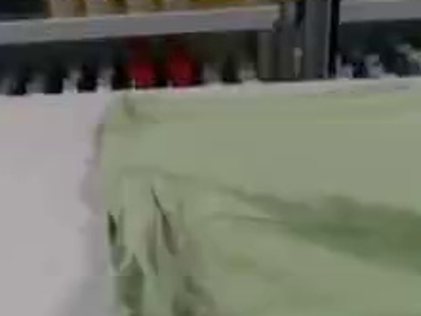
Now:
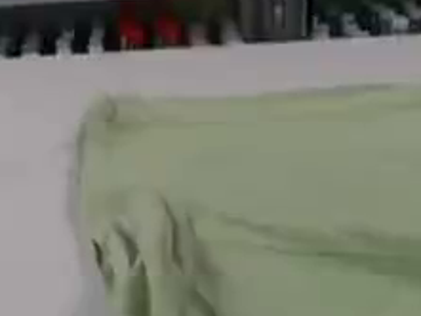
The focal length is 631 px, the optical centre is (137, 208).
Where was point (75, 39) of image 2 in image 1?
[82, 78]
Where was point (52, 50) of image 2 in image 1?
[58, 89]
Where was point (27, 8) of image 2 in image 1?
[33, 46]
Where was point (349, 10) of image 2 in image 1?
[374, 51]
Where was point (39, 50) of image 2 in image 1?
[44, 89]
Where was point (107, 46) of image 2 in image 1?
[116, 85]
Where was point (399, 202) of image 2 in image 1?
out of view
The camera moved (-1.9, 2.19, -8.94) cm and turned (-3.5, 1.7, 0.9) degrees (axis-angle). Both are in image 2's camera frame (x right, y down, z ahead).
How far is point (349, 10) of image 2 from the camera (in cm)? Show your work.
In image 1: (374, 51)
Lens distortion: small
With the camera's turn undone = (374, 51) rotated by (3.5, -1.7, -0.9) degrees = (354, 8)
Disparity in x = 354 - 349 = 5 px, too small to triangulate
Depth ≈ 146.1 cm
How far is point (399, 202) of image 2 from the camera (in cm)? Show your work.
In image 1: out of view, so can't triangulate
Depth ≈ 33.2 cm
